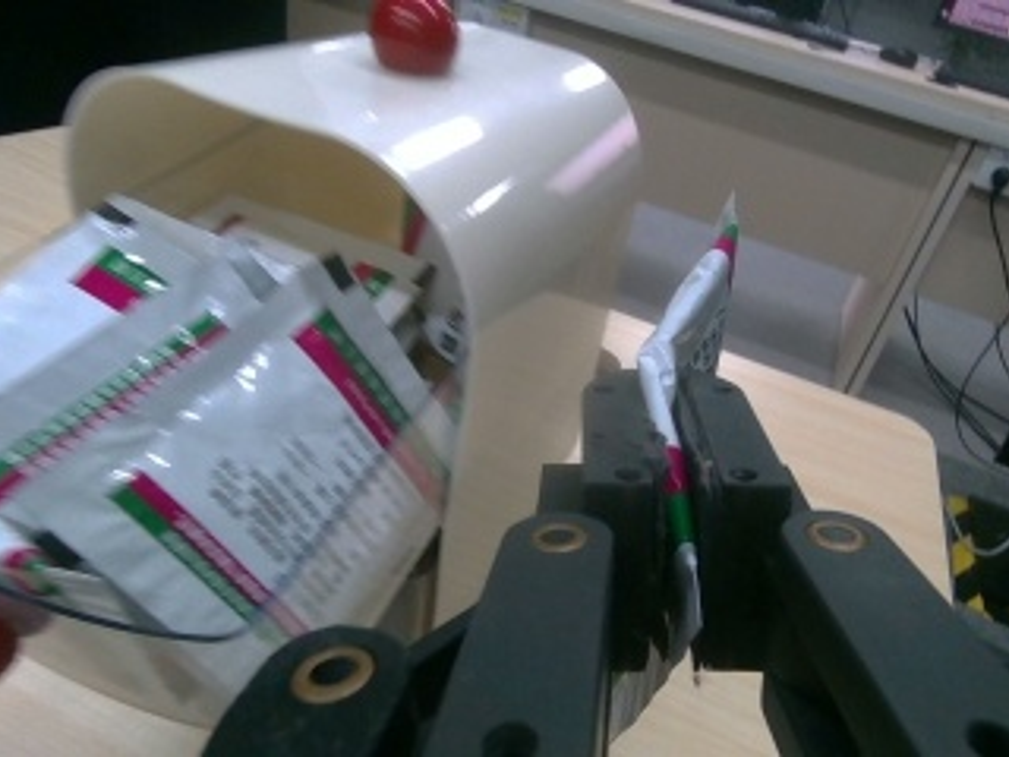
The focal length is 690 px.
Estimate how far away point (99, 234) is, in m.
0.179
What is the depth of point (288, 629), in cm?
14.3
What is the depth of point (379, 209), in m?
0.244
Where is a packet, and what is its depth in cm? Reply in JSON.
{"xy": [247, 499], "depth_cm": 14.6}
